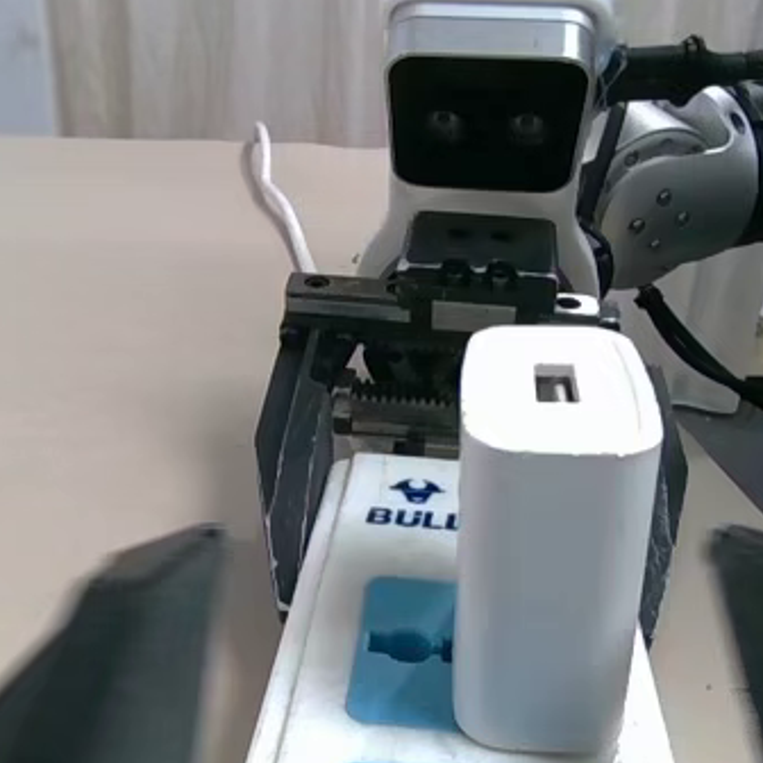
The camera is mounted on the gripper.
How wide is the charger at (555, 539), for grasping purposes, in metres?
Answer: 0.023
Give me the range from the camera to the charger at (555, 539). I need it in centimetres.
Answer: 10.4
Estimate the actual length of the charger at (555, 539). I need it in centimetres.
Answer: 5.8
